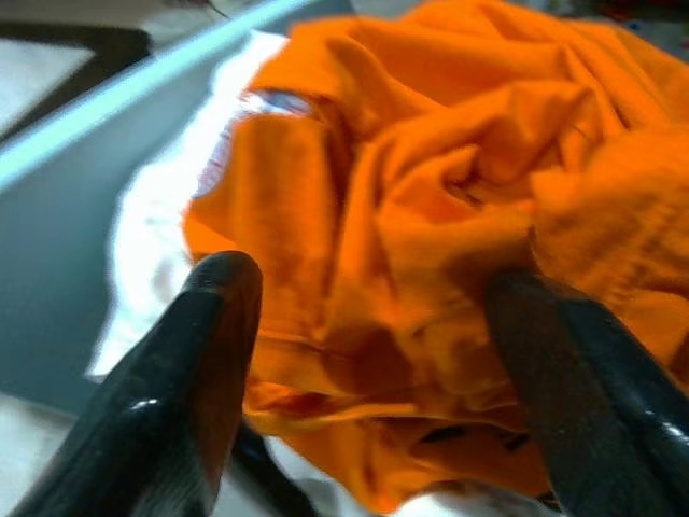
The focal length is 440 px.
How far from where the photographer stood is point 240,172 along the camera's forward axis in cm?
16.3

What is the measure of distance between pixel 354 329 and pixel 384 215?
0.04m

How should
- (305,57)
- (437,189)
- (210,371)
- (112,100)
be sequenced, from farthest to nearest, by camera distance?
(112,100)
(305,57)
(437,189)
(210,371)

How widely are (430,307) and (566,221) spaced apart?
41 mm

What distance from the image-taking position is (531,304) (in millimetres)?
80

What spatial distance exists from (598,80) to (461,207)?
3.23 inches

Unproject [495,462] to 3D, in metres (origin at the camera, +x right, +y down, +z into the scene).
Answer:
(0.058, 0.081, 0.171)

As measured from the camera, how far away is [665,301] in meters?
0.10

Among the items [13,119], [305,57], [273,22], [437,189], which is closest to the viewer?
[437,189]

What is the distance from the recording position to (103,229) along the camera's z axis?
26.5 cm

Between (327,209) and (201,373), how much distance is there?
4.12 inches

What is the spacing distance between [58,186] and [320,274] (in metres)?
0.18

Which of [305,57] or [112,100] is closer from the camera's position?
[305,57]

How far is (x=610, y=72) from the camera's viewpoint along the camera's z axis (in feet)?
0.55

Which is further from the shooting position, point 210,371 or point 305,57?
point 305,57

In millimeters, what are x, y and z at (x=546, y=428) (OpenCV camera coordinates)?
(34, 30, 75)

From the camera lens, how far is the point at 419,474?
0.568ft

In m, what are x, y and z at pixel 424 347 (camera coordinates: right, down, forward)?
(0.022, 0.025, 0.123)

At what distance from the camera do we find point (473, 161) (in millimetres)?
161

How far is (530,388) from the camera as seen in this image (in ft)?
0.27

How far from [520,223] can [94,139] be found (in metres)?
0.24

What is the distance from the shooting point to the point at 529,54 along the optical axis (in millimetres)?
188
